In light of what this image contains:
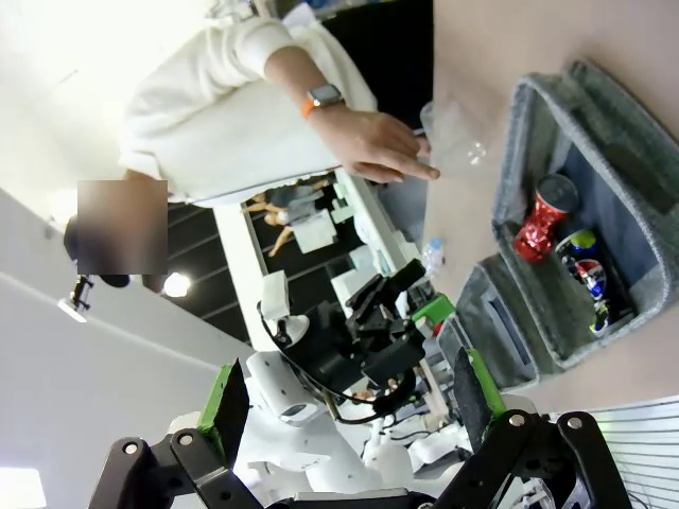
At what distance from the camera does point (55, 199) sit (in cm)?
371.8

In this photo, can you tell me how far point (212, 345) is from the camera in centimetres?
369.0

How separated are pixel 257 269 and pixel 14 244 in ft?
15.860

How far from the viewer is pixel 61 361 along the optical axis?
168.7cm

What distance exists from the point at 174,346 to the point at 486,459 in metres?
3.241

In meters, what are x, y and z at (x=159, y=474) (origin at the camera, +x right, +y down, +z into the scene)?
(-0.049, 0.058, 0.089)

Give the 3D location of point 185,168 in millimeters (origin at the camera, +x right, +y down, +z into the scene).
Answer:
(-301, -197, 725)

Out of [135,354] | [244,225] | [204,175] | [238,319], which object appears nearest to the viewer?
[204,175]

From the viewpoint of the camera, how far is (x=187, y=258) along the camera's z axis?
21.456 ft

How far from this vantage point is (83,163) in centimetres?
357.5

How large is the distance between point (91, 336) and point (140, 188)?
1.835m

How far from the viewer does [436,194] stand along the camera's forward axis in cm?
89.9

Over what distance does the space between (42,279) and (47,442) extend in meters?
0.976

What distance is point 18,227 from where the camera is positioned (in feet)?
5.727

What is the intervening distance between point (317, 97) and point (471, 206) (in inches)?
15.11

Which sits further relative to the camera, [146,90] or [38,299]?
[38,299]

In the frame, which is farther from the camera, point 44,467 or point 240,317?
point 240,317

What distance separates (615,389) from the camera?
1.377 feet

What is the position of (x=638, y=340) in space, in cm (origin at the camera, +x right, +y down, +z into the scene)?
(35.5, 8.7, 35.0)

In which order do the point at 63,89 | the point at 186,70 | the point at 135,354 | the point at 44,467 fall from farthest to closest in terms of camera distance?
the point at 63,89, the point at 135,354, the point at 44,467, the point at 186,70

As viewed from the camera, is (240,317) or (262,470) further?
(240,317)

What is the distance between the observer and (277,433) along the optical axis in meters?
0.422

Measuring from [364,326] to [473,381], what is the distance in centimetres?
28.0
